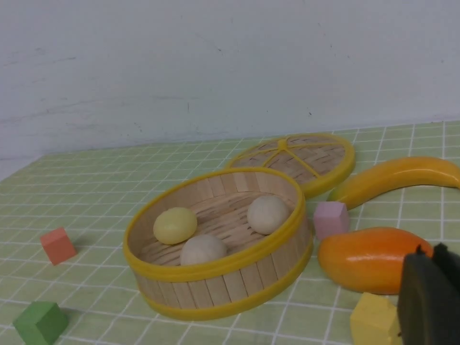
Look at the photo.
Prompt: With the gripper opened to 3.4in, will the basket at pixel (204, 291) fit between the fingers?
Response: No.

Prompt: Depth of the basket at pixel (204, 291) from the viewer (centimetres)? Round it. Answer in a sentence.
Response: The basket at pixel (204, 291) appears at a camera distance of 45cm.

